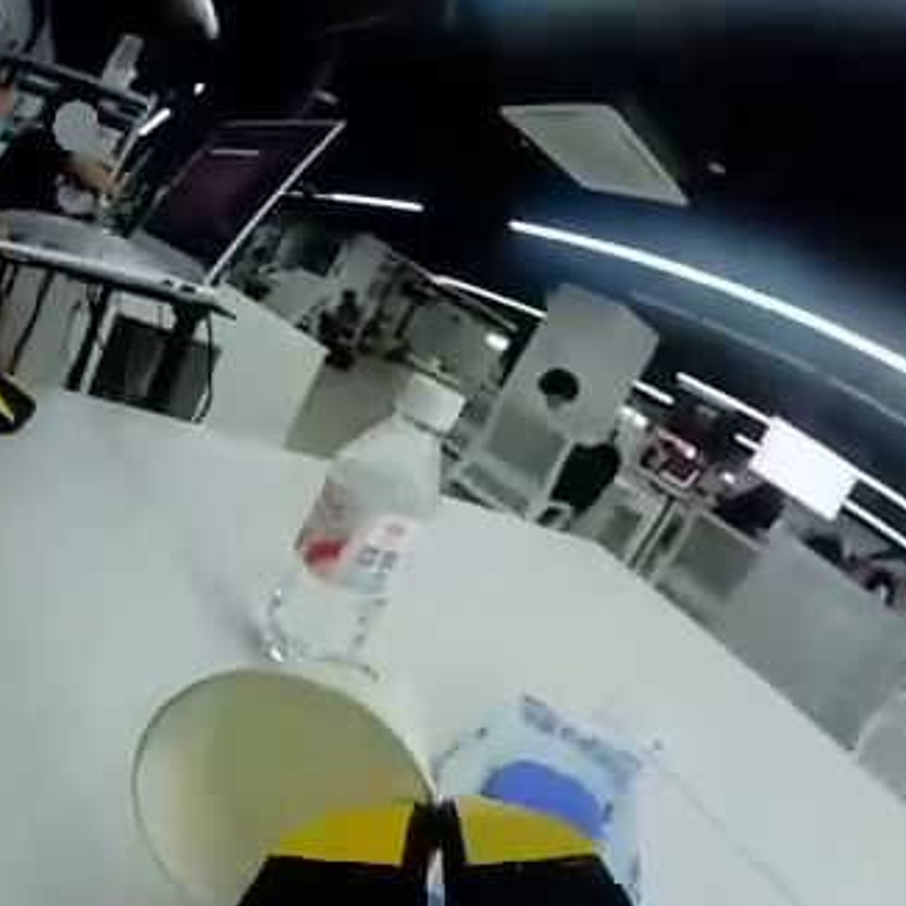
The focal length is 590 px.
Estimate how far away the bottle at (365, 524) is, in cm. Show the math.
Physical span ≈ 5.5 cm
Endpoints: (318, 499), (411, 549)
Span in pixels = sqrt((411 - 318)^2 + (549 - 499)^2) = 106 px
Distance from the camera = focal length * physical span / span in pixels = 590 * 5.5 / 106 = 30.6 cm
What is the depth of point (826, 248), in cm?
274.3
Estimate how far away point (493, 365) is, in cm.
535.8
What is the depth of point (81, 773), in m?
0.196
